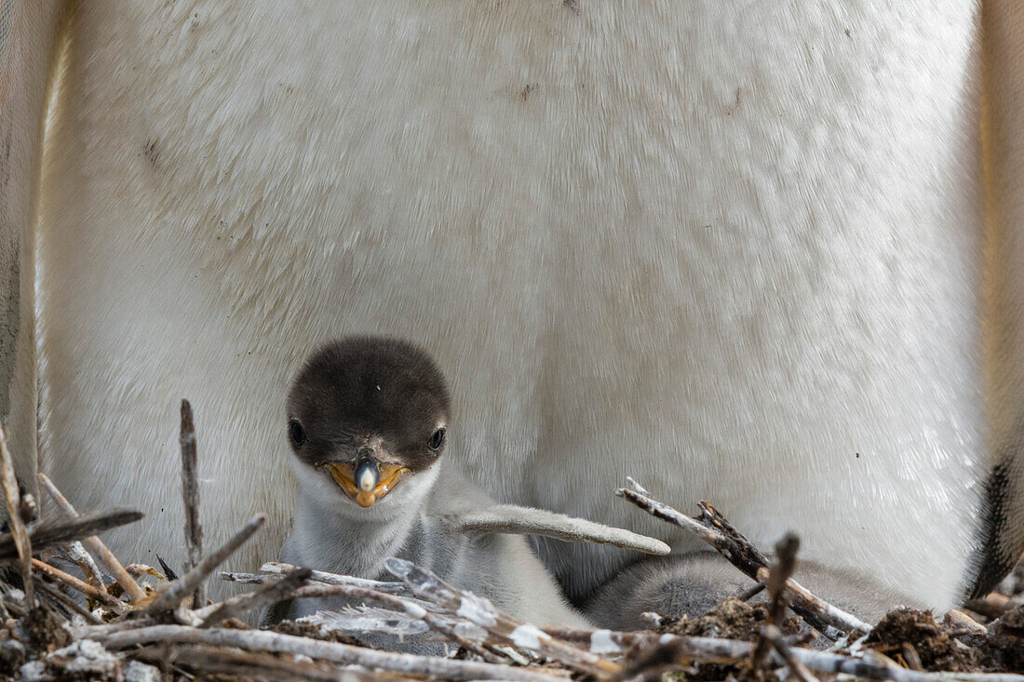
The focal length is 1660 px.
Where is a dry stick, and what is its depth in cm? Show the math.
Pixel: (357, 592)
Edge pixels: (222, 573), (483, 632)
Apparent size = sqrt((483 - 222)**2 + (632 - 573)**2) = 268 px
True size ~ 6.4 cm
Depth = focal length * true size / apparent size = 1660 * 6.4 / 268 = 39.6 cm
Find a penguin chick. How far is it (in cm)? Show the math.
Pixel: (408, 488)
Edge pixels: (288, 395), (583, 622)
Apparent size = sqrt((583 - 288)**2 + (622 - 395)**2) = 372 px
True size ~ 11.2 cm
Depth = focal length * true size / apparent size = 1660 * 11.2 / 372 = 50.0 cm
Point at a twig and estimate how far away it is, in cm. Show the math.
Pixel: (319, 653)
Edge pixels: (82, 629), (557, 678)
Apparent size = sqrt((557 - 82)**2 + (678 - 629)**2) = 478 px
True size ~ 10.7 cm
Depth = focal length * true size / apparent size = 1660 * 10.7 / 478 = 37.2 cm
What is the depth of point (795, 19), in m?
0.481
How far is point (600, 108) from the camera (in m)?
0.480
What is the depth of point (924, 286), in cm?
52.3
